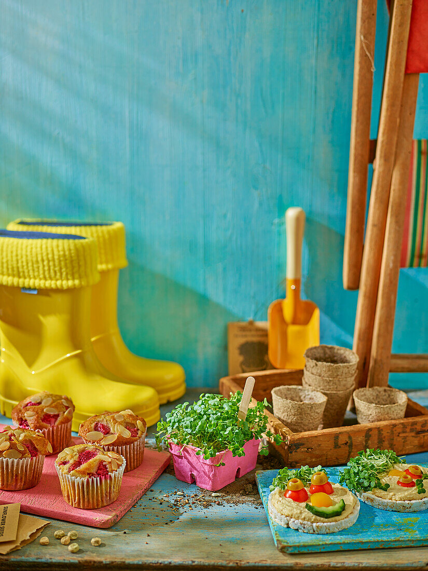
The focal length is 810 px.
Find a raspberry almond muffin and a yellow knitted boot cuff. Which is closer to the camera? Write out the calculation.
Raspberry almond muffin: at (90, 475), depth ≈ 73.3 cm
Yellow knitted boot cuff: at (87, 230), depth ≈ 94.6 cm
Comparison: 73.3 < 94.6
Answer: raspberry almond muffin
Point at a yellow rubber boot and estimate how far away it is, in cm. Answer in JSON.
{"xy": [108, 310], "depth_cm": 96.2}
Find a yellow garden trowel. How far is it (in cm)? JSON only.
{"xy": [292, 308], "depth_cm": 99.7}
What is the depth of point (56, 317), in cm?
88.6
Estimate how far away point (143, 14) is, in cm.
95.7
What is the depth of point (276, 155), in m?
0.987
